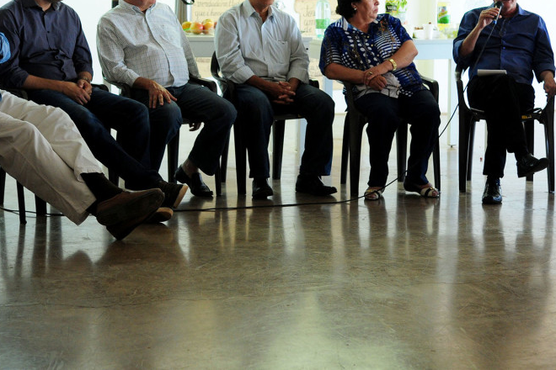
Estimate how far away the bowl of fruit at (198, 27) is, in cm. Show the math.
Opposite edges: (181, 26), (214, 26)
True size ≈ 20.1 cm
Size in the image = 214 - 181 = 33 px
Focal length ≈ 850 px
Depth = focal length × true size / size in the image = 850 × 20.1 / 33 = 517.7 cm
